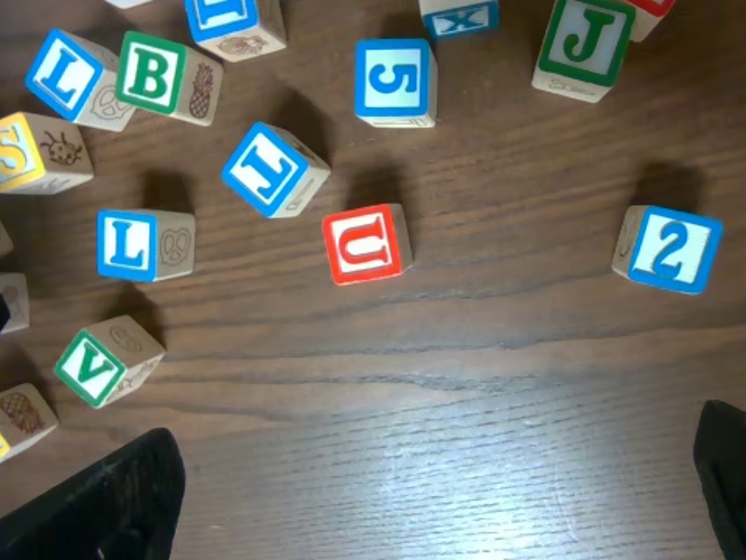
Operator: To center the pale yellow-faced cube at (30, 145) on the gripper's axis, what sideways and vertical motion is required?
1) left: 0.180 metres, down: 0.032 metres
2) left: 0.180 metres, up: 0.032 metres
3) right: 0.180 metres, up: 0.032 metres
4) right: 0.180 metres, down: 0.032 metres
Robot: 2) left: 0.180 metres, up: 0.032 metres
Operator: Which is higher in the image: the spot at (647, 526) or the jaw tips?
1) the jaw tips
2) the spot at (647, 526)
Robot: 1) the jaw tips
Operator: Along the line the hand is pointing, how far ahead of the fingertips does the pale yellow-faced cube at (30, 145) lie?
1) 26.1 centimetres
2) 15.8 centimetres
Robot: 2) 15.8 centimetres
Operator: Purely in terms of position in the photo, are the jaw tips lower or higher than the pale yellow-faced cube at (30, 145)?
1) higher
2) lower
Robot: 2) lower
